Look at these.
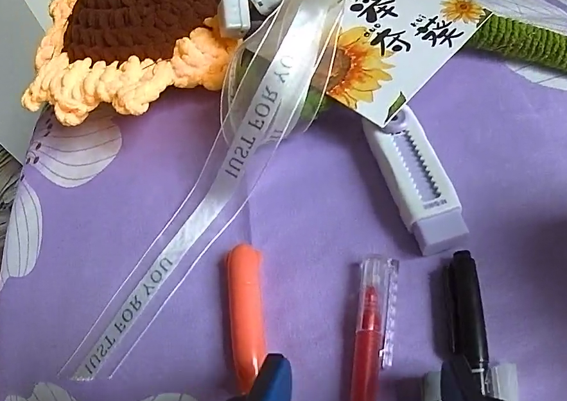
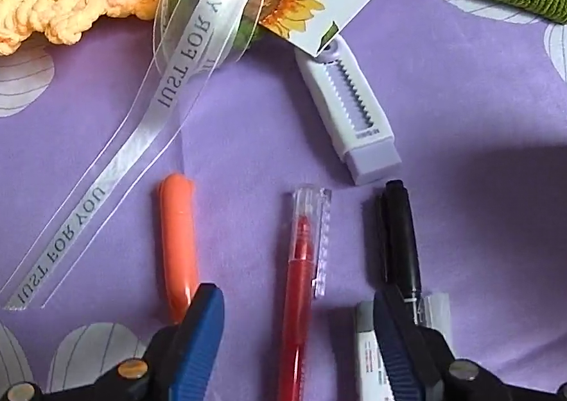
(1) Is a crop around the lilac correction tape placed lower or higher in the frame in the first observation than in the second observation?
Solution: lower
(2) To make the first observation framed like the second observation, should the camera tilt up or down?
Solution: down
